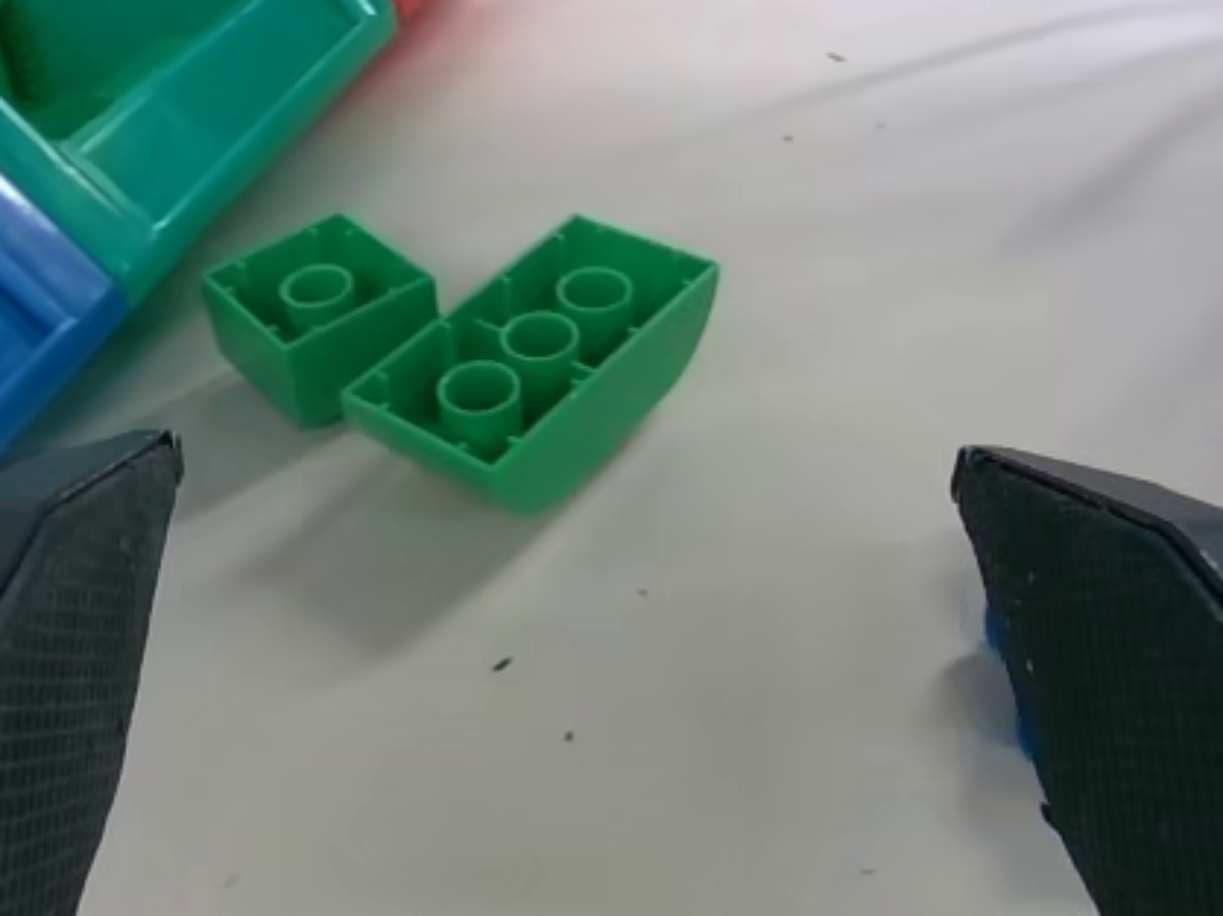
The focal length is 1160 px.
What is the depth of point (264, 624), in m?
0.173
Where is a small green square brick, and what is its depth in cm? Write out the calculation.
Pixel: (323, 299)
Edges: (243, 376), (376, 239)
Span in pixels = sqrt((376 - 243)^2 + (376 - 239)^2) = 191 px
Real span ≈ 3.5 cm
Depth = focal length * real span / span in pixels = 1160 * 3.5 / 191 = 21.3 cm
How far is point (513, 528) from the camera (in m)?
0.183
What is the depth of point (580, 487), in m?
0.187
